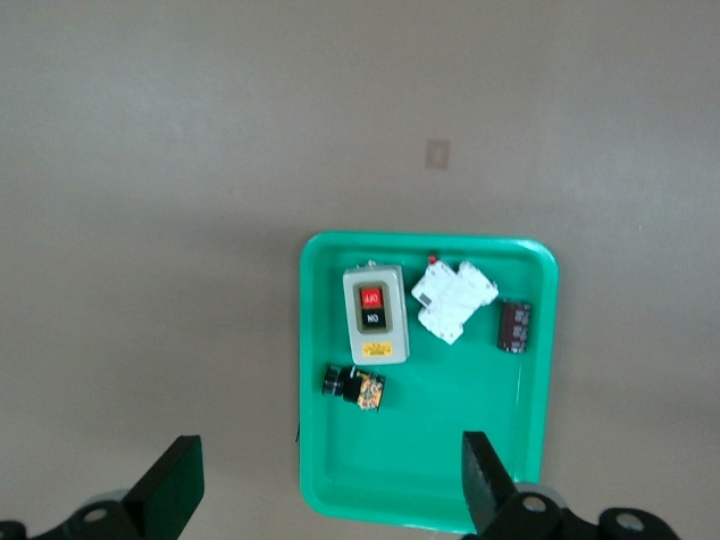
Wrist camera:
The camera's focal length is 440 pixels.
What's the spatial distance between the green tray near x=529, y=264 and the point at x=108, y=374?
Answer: 53.3 cm.
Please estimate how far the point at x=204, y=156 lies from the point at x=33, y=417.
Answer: 44.0 cm.
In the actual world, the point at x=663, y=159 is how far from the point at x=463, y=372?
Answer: 29.1 cm.
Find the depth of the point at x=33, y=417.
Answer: 59.9 cm.
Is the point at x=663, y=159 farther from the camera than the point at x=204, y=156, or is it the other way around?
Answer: The point at x=204, y=156.
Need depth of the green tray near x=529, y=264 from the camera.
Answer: 44.4 cm.
